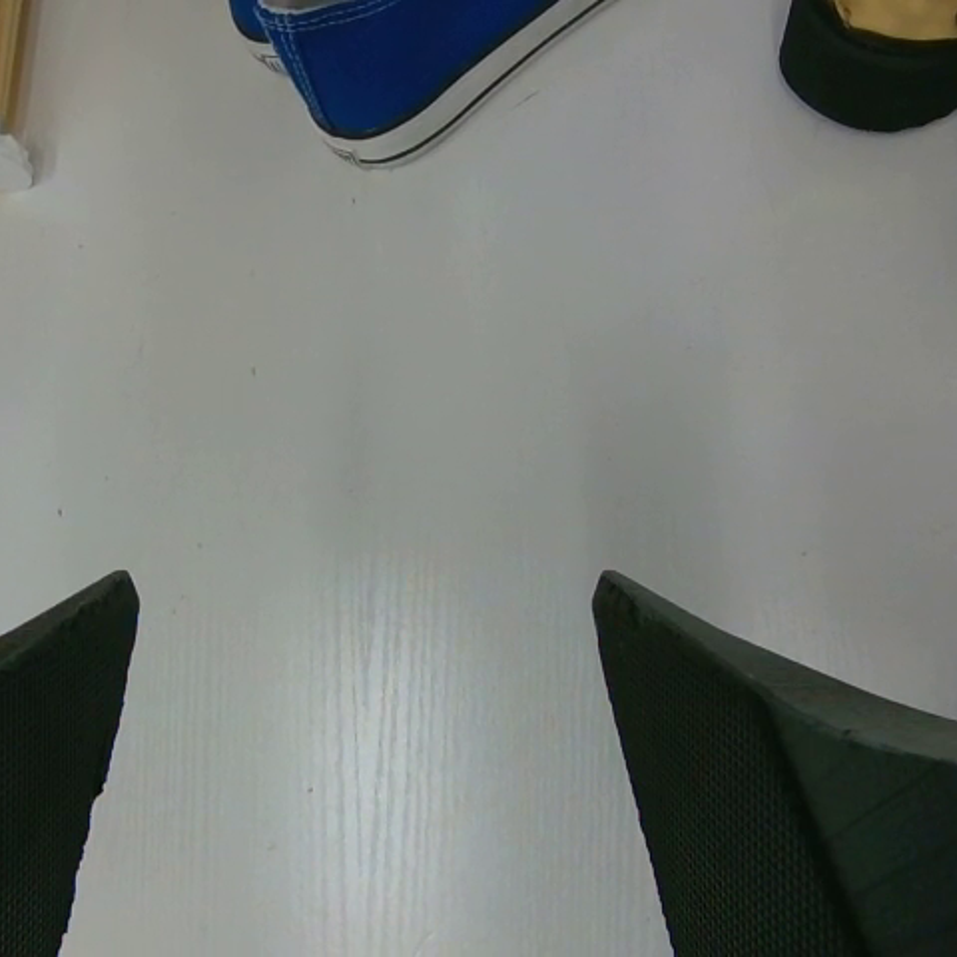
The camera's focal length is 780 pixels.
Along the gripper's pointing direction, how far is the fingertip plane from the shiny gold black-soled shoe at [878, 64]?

17.8 cm

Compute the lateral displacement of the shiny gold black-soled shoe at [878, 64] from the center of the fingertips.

right: 16.4 cm

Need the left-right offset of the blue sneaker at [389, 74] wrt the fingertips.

right: 1.1 cm

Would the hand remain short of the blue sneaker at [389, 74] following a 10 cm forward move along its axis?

yes

